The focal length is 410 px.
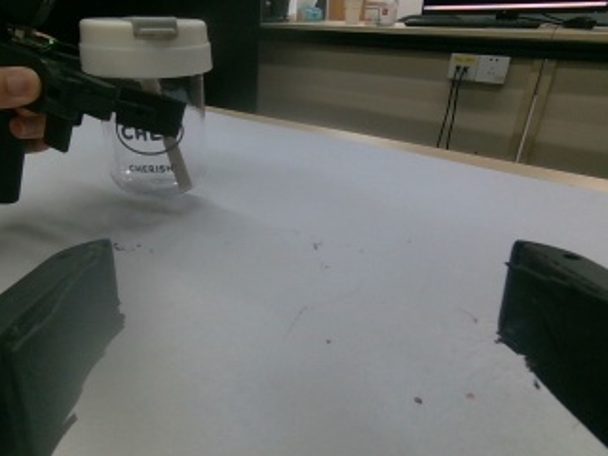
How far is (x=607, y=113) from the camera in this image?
4.103 feet

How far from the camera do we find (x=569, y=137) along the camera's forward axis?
1319 millimetres

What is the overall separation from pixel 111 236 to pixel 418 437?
0.737 feet

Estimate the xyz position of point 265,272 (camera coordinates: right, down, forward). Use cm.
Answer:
(-2.4, 2.6, 24.5)

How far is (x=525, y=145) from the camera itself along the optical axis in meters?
1.38

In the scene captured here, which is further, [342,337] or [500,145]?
[500,145]

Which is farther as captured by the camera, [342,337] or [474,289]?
[474,289]

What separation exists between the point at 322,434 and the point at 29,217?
0.27 metres

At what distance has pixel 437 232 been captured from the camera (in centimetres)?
29.5

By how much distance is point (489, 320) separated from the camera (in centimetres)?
21.6

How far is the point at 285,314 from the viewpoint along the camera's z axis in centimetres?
21.3

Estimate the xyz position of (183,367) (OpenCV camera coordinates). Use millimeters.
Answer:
(-54, 62, 179)

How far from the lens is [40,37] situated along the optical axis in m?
0.25

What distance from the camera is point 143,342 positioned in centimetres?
19.1

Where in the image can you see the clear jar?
(154,143)

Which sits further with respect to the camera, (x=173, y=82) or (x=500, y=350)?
(x=173, y=82)

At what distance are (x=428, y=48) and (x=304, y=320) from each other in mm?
1396

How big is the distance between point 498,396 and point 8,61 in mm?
287
